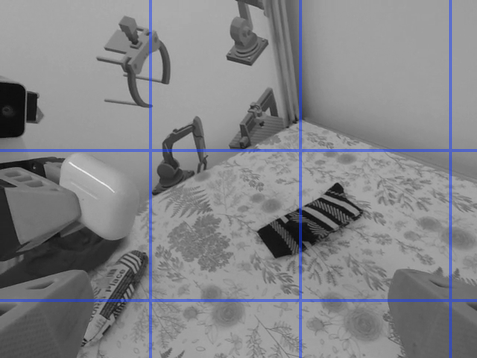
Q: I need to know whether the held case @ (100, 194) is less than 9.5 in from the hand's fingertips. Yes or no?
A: yes
